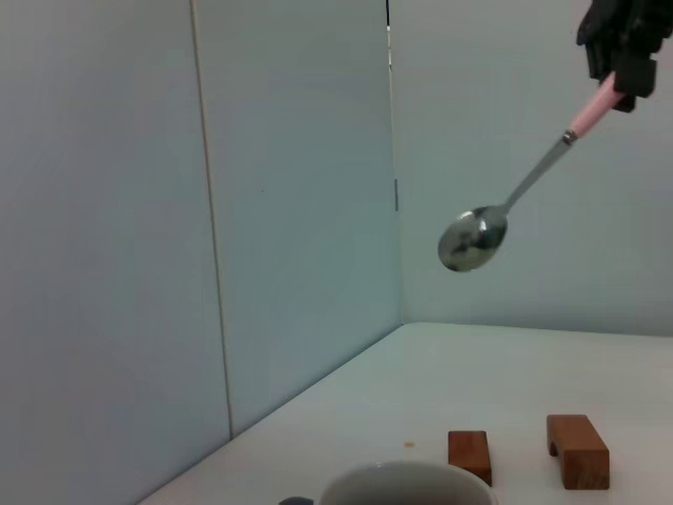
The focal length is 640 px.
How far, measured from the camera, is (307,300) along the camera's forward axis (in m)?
0.659

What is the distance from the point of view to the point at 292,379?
2.081 ft

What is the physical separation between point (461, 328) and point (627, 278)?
20.7cm

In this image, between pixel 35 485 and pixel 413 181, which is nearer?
pixel 35 485

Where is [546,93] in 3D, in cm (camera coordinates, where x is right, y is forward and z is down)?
(25.7, 76.6, -19.3)

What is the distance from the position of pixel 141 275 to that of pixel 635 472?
371mm

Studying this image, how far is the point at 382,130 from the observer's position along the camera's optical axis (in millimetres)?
820

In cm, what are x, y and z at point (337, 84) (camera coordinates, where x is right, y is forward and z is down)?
(0.8, 71.1, -18.9)

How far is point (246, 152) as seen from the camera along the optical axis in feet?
1.850

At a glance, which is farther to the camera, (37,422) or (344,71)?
(344,71)

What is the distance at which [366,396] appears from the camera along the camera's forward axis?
0.629 m

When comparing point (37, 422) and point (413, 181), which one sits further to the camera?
point (413, 181)

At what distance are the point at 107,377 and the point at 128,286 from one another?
2.45 inches

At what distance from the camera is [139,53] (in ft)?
1.486

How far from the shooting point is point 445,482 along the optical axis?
0.294 metres

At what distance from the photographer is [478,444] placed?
0.471 m

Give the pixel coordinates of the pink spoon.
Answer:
[473, 237]

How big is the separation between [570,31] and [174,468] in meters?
0.630
